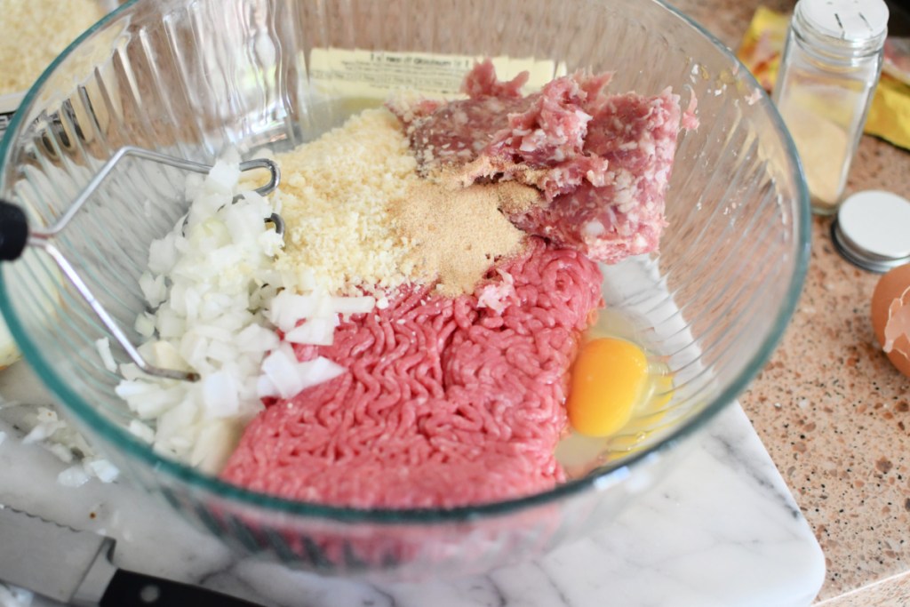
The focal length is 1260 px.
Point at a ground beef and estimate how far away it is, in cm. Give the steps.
Location: (435, 396)
Opposite edges: (255, 490), (599, 304)
Apparent size = √((599 − 255)² + (490 − 304)²) = 391 px
True size ≈ 13.1 cm
Depth = focal length × true size ÷ apparent size = 1260 × 13.1 ÷ 391 = 42.2 cm
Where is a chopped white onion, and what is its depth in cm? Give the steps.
Location: (225, 323)
Opposite edges: (195, 464), (238, 158)
Apparent size = √((238 − 195)² + (464 − 158)²) = 309 px
True size ≈ 10.7 cm
Depth = focal length × true size ÷ apparent size = 1260 × 10.7 ÷ 309 = 43.6 cm
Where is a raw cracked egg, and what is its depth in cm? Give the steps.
Location: (606, 386)
Opposite edges: (585, 435), (624, 339)
Apparent size = √((624 − 585)² + (435 − 339)²) = 104 px
True size ≈ 3.6 cm
Depth = focal length × true size ÷ apparent size = 1260 × 3.6 ÷ 104 = 43.6 cm
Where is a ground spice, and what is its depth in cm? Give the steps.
Location: (460, 227)
Opposite edges: (404, 240), (538, 200)
Apparent size = √((538 − 404)² + (240 − 200)²) = 140 px
True size ≈ 5.1 cm
Depth = focal length × true size ÷ apparent size = 1260 × 5.1 ÷ 140 = 45.9 cm
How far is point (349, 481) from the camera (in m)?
0.384
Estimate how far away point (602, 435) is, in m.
0.439
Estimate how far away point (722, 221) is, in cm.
47.1
